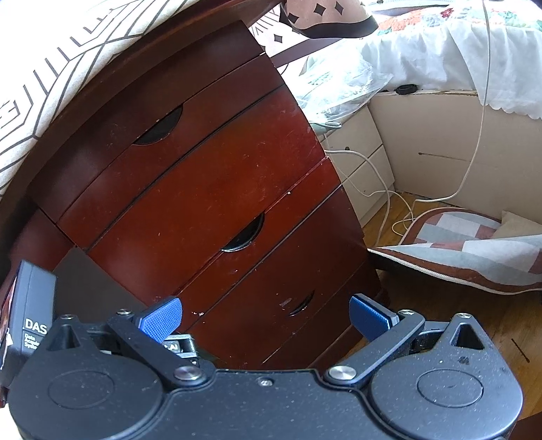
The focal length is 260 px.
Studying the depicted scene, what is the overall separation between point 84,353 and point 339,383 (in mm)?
65

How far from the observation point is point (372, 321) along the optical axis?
0.332 ft

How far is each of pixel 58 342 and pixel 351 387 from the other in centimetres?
8.7

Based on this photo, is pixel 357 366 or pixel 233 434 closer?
pixel 233 434

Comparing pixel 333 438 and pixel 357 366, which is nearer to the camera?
pixel 333 438

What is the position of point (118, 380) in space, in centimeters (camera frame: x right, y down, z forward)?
(-3.4, 3.5, 4.4)

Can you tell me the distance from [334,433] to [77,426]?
49 mm

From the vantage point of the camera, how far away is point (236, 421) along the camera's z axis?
0.126 feet

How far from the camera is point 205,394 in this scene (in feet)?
0.149

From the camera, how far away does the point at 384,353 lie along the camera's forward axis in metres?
0.060

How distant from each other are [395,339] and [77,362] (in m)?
0.089

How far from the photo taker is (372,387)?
4.6 centimetres

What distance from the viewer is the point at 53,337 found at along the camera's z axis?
5.7cm

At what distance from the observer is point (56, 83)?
125 mm

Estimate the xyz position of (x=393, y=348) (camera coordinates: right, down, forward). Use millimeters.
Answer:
(35, 35, 62)

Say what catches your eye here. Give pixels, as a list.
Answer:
- patchwork cushion (473, 253)
- half-moon cut-out handle (243, 238)
- bed (445, 46)

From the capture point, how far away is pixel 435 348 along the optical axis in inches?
2.32
